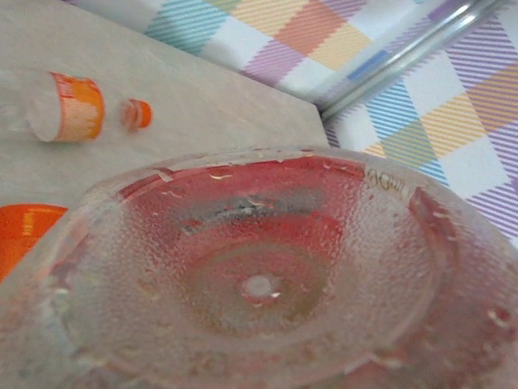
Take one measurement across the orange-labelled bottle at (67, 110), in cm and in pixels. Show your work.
True size: about 5.7 cm
Edges: (65, 142), (71, 76)
Size in pixels = sqrt((71 - 65)^2 + (142 - 76)^2) = 66 px
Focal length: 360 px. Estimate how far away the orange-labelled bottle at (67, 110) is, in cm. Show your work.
Distance from the camera = focal length * true size / size in pixels = 360 * 5.7 / 66 = 31.1 cm
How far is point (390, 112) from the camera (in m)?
0.718
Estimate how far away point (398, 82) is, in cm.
70.8
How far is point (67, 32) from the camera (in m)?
0.396
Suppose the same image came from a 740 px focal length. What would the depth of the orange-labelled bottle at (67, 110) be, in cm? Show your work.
Distance from the camera = focal length * true size / size in pixels = 740 * 5.7 / 66 = 63.9 cm
